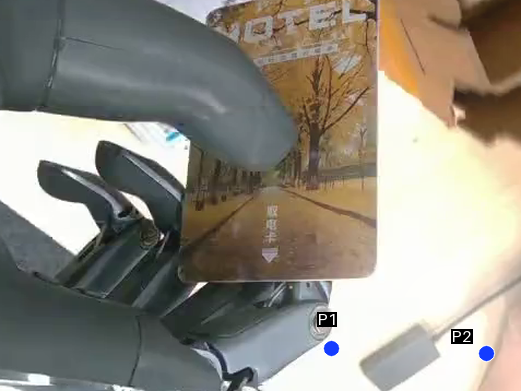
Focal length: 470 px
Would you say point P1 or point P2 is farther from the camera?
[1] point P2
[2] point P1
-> 1
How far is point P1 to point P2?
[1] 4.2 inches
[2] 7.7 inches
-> 2
